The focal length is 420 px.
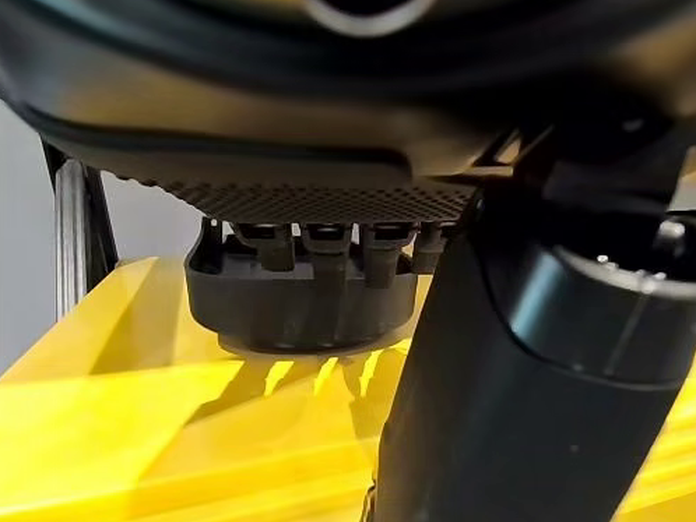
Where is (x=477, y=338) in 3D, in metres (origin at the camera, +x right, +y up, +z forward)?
(0.020, -0.012, 0.065)

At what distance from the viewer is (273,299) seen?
0.182 meters

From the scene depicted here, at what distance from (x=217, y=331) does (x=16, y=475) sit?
0.087 meters

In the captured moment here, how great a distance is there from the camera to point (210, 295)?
0.192m

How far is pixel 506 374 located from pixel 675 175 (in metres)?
0.036

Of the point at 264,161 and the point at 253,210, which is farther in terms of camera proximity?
the point at 253,210

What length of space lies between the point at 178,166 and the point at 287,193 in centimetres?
2.2

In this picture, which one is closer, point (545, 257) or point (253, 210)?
point (545, 257)

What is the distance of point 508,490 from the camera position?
0.065 meters

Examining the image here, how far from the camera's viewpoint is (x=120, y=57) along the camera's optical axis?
0.047m

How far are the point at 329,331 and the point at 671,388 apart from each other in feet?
0.453

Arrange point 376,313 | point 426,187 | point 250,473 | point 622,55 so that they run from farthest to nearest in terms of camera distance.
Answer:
point 376,313 > point 250,473 > point 426,187 > point 622,55

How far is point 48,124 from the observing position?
5.5 centimetres

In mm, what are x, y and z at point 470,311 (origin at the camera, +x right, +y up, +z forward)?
(20, -8, 66)

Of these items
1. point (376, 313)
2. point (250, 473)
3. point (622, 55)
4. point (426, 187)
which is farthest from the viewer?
point (376, 313)

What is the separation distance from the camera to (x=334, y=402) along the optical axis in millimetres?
141

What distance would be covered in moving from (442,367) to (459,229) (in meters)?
0.025

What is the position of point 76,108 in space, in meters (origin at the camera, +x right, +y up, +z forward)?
(-0.031, 0.017, 0.052)

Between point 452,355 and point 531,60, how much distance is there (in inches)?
1.71

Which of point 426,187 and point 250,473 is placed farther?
point 250,473

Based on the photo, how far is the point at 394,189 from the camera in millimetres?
76

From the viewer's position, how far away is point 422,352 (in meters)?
0.078

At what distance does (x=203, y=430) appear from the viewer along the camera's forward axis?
13.5cm
